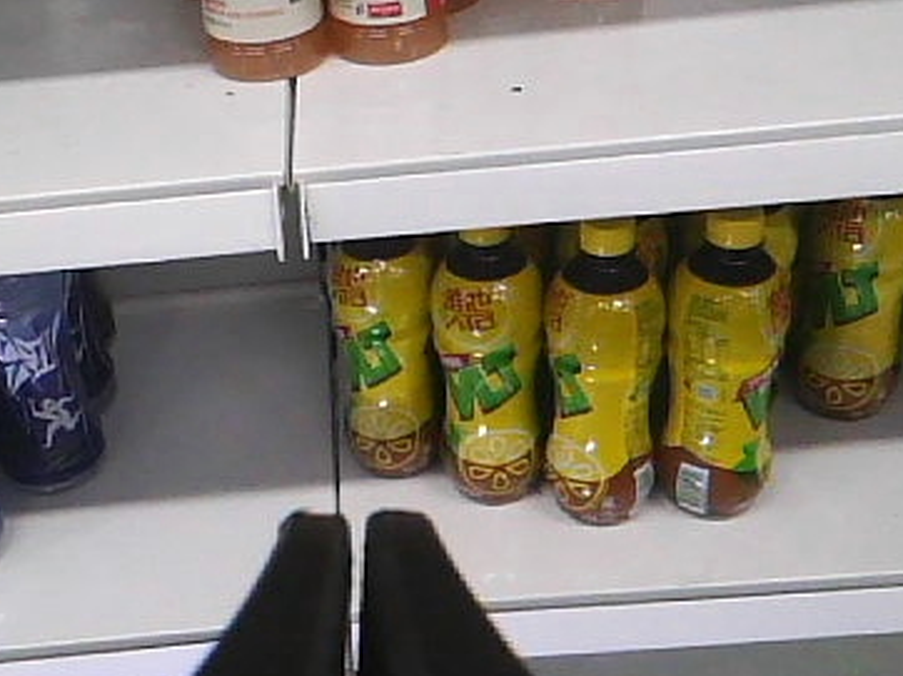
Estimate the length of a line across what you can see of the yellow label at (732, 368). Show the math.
Physical size ≈ 5.5 cm
Endpoints: (672, 364), (774, 372)
Size in the image = √((774 - 672)² + (372 - 364)²) = 102 px
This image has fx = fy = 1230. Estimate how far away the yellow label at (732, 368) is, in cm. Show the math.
Depth = focal length × physical size / size in the image = 1230 × 5.5 / 102 = 66.3 cm
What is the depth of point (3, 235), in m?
0.556
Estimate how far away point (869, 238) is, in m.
0.742
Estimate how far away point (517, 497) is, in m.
0.787
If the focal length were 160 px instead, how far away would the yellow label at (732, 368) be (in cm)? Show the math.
Depth = focal length × physical size / size in the image = 160 × 5.5 / 102 = 8.6 cm
